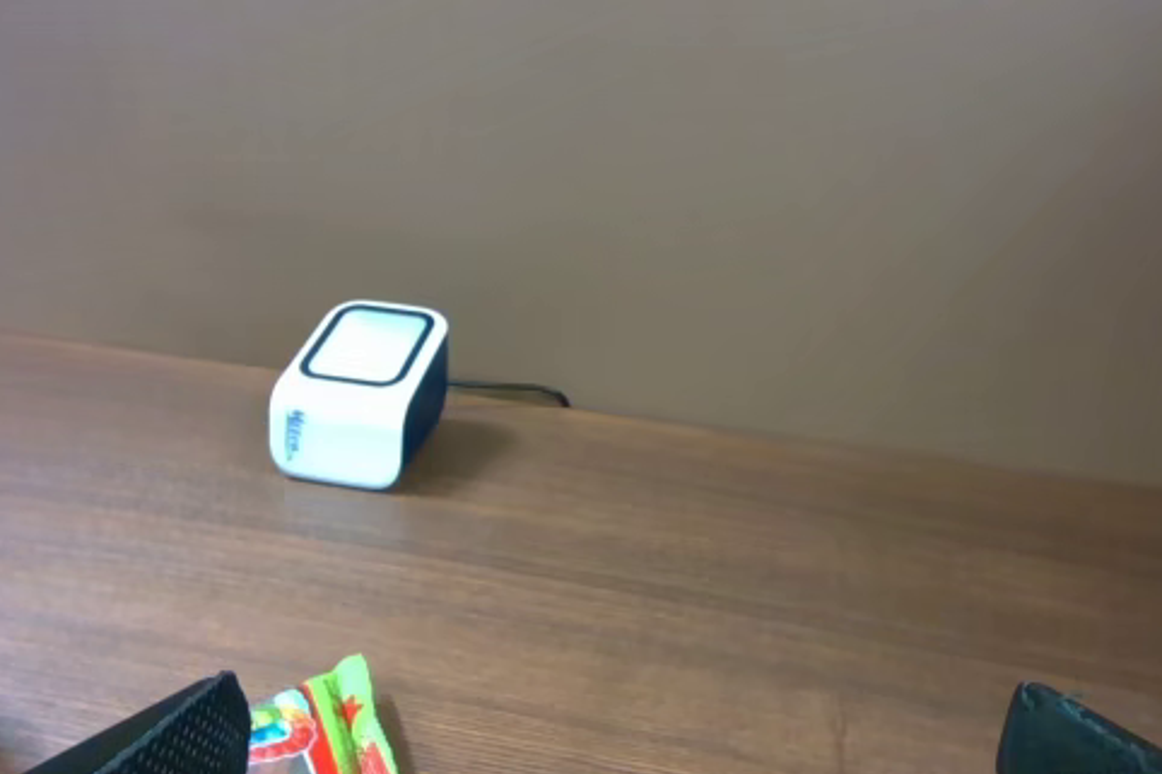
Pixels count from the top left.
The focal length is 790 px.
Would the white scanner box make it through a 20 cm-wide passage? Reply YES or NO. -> YES.
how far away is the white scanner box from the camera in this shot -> 48.5 cm.
